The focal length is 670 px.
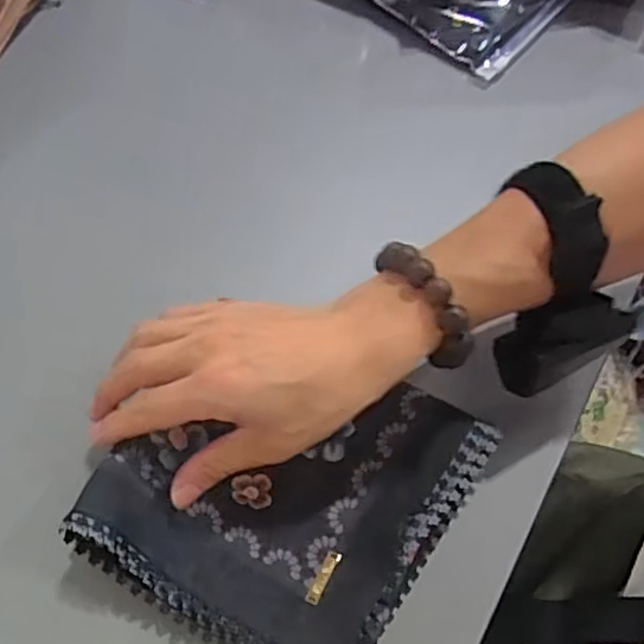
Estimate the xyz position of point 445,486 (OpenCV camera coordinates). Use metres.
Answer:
(0.065, 0.092, 0.368)

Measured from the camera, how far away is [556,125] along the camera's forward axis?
0.561m

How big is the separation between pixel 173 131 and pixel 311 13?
14.3 cm

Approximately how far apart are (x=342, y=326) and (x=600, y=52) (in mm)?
367

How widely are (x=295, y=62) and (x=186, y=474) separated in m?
0.361

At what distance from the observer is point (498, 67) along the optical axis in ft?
1.855

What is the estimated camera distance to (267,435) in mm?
339

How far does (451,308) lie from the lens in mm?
334

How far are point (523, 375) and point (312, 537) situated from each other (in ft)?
0.464

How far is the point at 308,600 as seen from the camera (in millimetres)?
343

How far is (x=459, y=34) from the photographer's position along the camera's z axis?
0.564 meters

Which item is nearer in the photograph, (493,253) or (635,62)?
(493,253)

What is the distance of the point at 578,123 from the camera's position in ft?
1.844

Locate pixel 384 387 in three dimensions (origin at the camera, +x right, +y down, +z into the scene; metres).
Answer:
(0.030, 0.035, 0.345)

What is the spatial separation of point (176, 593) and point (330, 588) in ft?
0.274

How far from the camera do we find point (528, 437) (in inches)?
16.35

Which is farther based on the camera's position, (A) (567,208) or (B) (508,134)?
(B) (508,134)

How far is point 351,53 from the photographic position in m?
0.570

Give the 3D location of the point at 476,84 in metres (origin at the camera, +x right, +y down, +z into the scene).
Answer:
(0.107, -0.167, 0.560)

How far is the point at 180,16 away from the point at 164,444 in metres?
0.383
